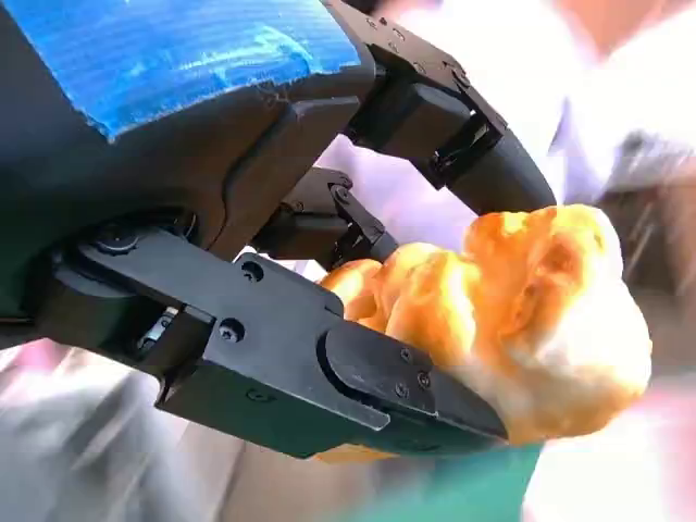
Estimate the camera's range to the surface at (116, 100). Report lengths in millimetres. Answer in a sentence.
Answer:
The depth is 52 millimeters.
